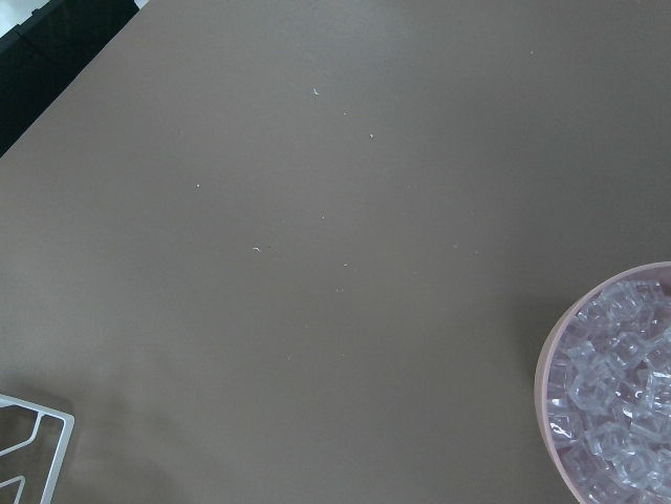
camera-to-point at <104, 257> distance - 46.5cm
camera depth of the point at <164, 385> - 44.3cm
closest between the point at <457, 350> and the point at <593, 418> - the point at <593, 418>
depth of the point at <259, 156> - 47.2cm
the point at <513, 381> distance from lens - 42.7cm
